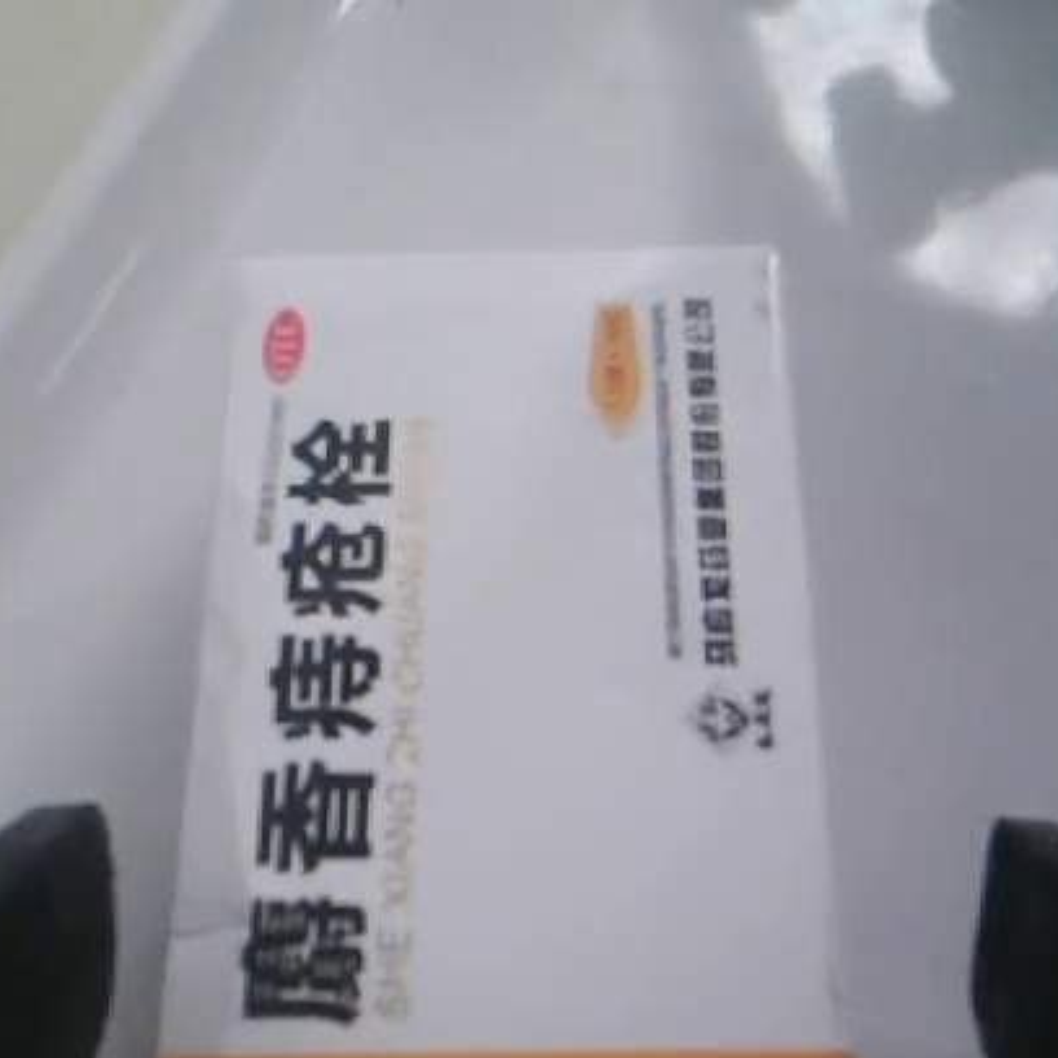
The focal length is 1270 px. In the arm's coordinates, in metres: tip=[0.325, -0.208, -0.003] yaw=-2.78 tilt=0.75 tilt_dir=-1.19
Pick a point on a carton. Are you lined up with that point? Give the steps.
Carton: at (504, 753)
Where the gripper would land, going straight down: (565, 905)
Gap right in the picture ~ -0.005 m
Gap up in the picture ~ 0.012 m
Picture right, in the arm's axes = (cos(yaw), sin(yaw)) = (cos(-2.78), sin(-2.78)) = (-0.935, -0.354)
Picture up, in the arm's axes = (-sin(yaw), cos(yaw)) = (0.354, -0.935)
Move = gap right * picture right + gap up * picture up = -0.005 * (-0.935, -0.354) + 0.012 * (0.354, -0.935) = (0.009, -0.009) m
New position = tip + move = (0.325, -0.208) + (0.009, -0.009) = (0.334, -0.217) m
Length of the move = sqrt(0.009**2 + (-0.009)**2) = 0.013 m
Lined up (within 0.02 m)? 0.013 < 0.02, so yes
